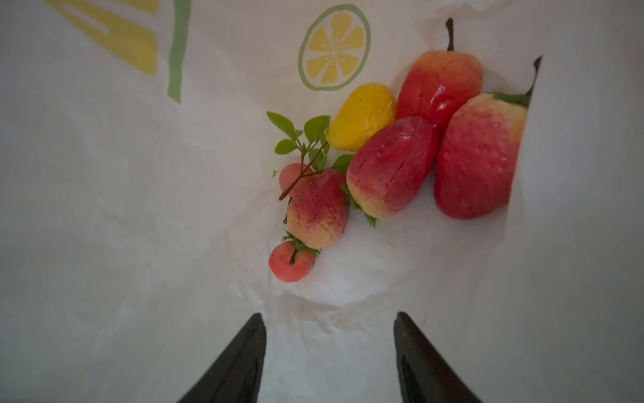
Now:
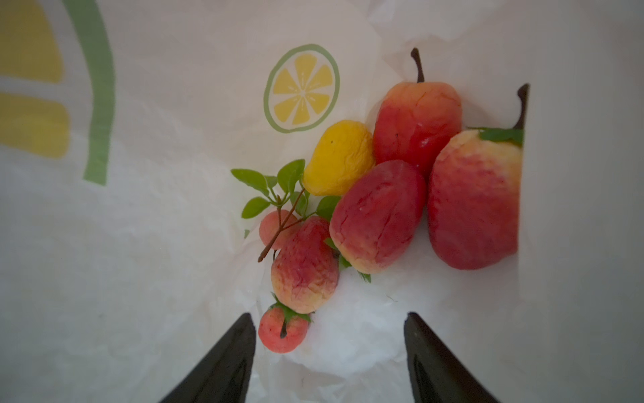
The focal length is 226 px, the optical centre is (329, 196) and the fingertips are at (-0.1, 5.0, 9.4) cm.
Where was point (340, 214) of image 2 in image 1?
[359, 159]
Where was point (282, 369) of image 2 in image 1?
[284, 299]
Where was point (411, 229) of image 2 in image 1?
[419, 178]
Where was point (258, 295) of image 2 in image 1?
[268, 239]
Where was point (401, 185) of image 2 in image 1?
[418, 137]
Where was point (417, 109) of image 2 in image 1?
[443, 72]
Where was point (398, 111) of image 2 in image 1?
[425, 74]
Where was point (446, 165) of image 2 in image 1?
[461, 119]
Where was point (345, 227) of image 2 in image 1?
[362, 170]
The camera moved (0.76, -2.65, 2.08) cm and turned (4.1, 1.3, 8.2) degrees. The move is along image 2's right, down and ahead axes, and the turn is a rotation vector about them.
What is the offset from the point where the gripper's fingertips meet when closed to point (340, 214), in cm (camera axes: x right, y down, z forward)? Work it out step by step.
Same point in image 1: (359, 159)
Lens distortion: small, but non-square pixels can throw off triangulation
Estimated depth ~ 13.9 cm
Right of the camera = (x - centre x) * depth / focal length = (340 - 329) * 13.9 / 226 = 0.7 cm
Down from the camera = (y - centre y) * depth / focal length = (214 - 196) * 13.9 / 226 = 1.1 cm
From the fingertips = (right, down, depth) - fingertips = (0.7, 1.1, 13.9) - (-0.1, 5.0, 9.4) = (0.8, -3.9, 4.5) cm
Would the fingertips close on that exact spot? no
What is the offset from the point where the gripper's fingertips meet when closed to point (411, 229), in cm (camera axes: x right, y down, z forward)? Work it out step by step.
Same point in image 1: (419, 178)
Lens distortion: small, but non-square pixels can throw off triangulation
Estimated depth ~ 12.9 cm
Right of the camera = (x - centre x) * depth / focal length = (411 - 329) * 12.9 / 226 = 4.7 cm
Down from the camera = (y - centre y) * depth / focal length = (229 - 196) * 12.9 / 226 = 1.9 cm
From the fingertips = (right, down, depth) - fingertips = (4.7, 1.9, 12.9) - (-0.1, 5.0, 9.4) = (4.8, -3.1, 3.5) cm
Would the fingertips close on that exact spot? no
